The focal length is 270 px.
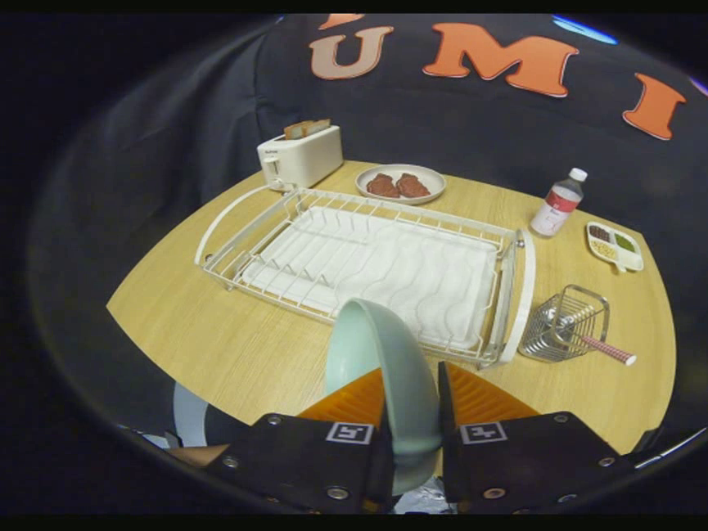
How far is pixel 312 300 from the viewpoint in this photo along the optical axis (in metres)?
0.402

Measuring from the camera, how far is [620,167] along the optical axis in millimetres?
357

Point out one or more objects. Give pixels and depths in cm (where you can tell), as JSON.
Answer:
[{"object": "plate", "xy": [381, 362]}, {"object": "wire basket", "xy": [565, 323]}, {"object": "cream toaster", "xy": [300, 156], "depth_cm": 52.8}, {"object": "small divided dish", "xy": [615, 246], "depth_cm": 38.5}, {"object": "spoon", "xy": [606, 349]}, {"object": "dish rack", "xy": [372, 268], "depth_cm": 42.8}]

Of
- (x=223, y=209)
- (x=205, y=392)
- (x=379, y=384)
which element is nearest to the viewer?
(x=379, y=384)

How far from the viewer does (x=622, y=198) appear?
1.337 ft

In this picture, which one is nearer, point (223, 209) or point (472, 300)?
point (472, 300)

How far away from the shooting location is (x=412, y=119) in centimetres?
59.5

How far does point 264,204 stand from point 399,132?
415 millimetres

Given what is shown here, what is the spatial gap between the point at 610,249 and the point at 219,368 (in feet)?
2.626

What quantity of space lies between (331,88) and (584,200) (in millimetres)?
800

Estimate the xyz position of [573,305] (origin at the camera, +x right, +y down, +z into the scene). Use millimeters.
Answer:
(306, 65, 282)

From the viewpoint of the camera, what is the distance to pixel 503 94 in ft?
1.361

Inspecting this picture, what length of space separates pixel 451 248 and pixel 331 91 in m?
0.640

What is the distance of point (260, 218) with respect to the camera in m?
0.448

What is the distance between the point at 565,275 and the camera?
14.94 inches

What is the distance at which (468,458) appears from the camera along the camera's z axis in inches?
2.07

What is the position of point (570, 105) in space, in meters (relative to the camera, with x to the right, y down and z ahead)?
(0.438, -0.428, 0.335)

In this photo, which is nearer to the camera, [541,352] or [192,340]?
[541,352]
